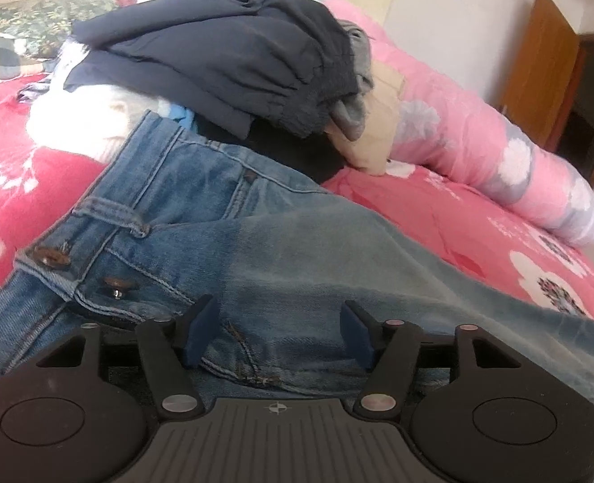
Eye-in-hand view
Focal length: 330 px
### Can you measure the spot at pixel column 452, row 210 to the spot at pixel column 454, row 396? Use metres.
0.561 metres

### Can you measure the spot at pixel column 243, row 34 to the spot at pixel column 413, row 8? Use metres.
2.540 metres

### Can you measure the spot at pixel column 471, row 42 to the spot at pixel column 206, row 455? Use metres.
2.899 metres

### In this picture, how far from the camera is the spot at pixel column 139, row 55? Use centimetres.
23.2 centimetres

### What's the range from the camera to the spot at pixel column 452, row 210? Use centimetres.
56.1 centimetres

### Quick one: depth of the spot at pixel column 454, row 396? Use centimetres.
6.4 centimetres

